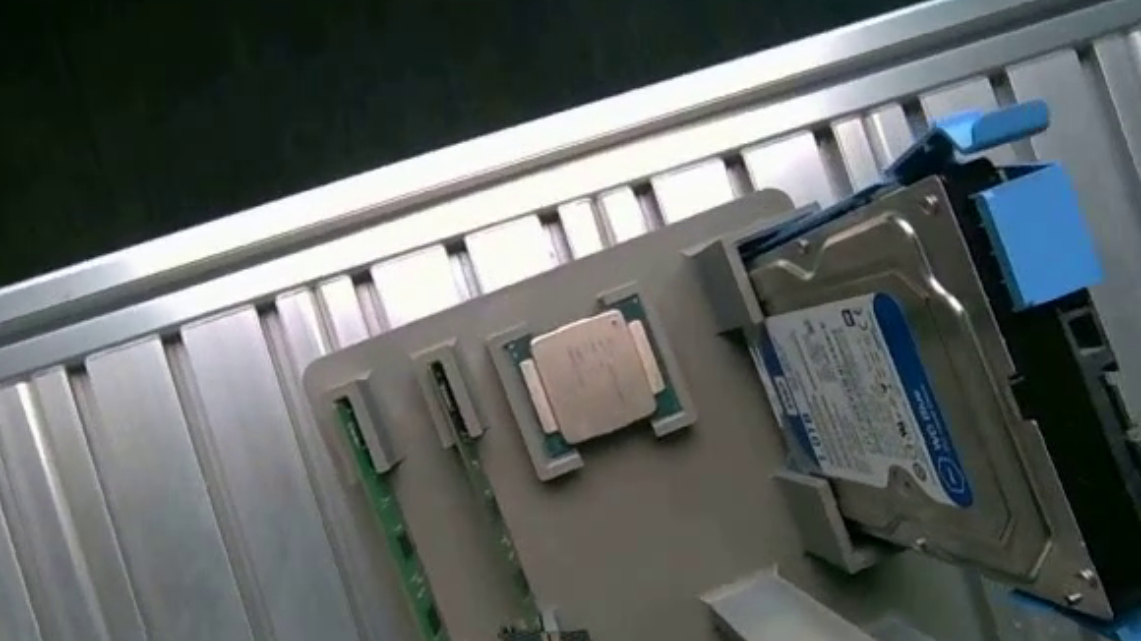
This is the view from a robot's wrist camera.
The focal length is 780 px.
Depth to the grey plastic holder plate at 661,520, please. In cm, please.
The grey plastic holder plate at 661,520 sits about 30.4 cm away.

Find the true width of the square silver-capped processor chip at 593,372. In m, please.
Around 0.039 m across.

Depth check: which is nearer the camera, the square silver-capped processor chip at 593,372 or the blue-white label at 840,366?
The blue-white label, it seems.

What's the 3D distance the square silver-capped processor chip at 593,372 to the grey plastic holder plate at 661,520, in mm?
Just about 66 mm.

